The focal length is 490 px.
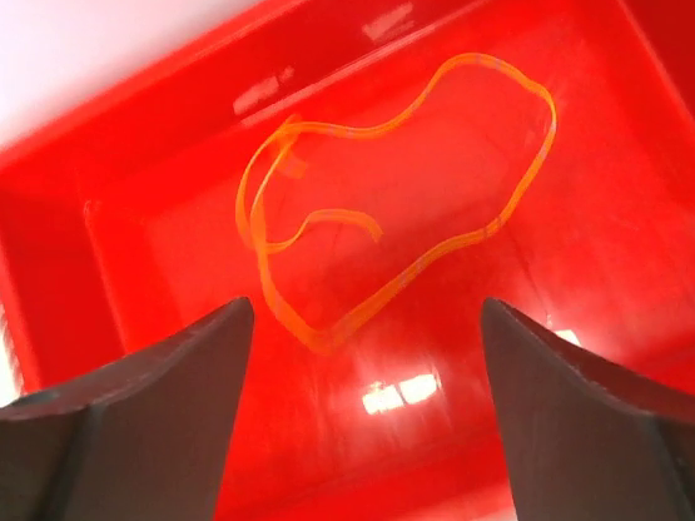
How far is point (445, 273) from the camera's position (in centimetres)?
30.5

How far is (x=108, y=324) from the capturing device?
35.0cm

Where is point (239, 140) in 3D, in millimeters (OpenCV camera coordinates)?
(-76, -85, 351)

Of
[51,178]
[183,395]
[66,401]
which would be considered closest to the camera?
[66,401]

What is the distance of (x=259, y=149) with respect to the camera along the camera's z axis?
34.6 centimetres

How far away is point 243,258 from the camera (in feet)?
1.123

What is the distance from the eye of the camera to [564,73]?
0.983 ft

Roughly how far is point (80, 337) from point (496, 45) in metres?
0.330

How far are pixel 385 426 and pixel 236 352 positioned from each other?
0.192 meters

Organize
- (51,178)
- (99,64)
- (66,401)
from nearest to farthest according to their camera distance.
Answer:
(66,401), (99,64), (51,178)

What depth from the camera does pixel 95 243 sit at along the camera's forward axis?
0.370m

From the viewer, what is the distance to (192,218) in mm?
356

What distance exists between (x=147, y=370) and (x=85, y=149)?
11.09 inches

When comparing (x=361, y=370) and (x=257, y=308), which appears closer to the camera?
(x=361, y=370)

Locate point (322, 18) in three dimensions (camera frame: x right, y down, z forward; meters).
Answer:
(-0.015, -0.143, 0.288)

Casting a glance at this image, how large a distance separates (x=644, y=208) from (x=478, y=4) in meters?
0.168

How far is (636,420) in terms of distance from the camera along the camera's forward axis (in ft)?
0.209

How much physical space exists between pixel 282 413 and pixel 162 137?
204 mm

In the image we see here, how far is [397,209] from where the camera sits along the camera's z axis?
0.317 metres

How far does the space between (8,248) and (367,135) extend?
23.5 centimetres

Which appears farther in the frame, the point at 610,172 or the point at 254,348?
the point at 254,348

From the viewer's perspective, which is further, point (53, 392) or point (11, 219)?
point (11, 219)

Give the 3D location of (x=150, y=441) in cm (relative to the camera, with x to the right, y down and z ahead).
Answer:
(-3.4, 3.1, 8.6)
